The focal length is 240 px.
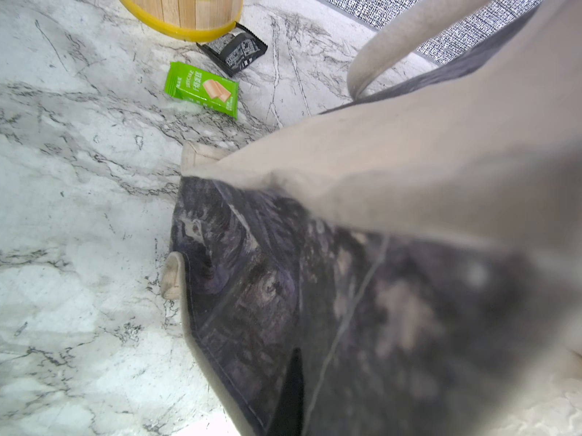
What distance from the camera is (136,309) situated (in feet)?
0.754

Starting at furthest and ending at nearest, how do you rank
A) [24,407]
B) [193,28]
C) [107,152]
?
[193,28]
[107,152]
[24,407]

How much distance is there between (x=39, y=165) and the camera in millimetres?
234

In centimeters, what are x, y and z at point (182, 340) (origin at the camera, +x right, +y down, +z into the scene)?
(-10.3, 11.0, 23.4)

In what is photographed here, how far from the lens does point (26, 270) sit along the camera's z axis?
212 millimetres

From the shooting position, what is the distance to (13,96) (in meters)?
0.241

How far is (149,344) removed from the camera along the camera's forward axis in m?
0.226

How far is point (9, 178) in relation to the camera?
22.5cm

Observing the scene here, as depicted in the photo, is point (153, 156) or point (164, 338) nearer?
point (164, 338)

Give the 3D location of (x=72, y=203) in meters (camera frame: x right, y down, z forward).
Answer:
(-0.204, -0.013, 0.235)

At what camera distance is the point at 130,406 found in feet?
0.691

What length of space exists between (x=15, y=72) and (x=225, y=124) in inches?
7.71

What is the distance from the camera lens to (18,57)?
0.825 feet

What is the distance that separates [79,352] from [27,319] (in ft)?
0.151

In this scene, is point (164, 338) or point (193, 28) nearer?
point (164, 338)

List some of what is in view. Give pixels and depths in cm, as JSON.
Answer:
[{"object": "black packet", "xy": [235, 53], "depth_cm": 31.8}, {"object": "green packet", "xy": [203, 91], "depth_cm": 29.5}]

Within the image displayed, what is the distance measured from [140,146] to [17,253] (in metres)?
0.133

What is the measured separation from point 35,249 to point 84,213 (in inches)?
1.72
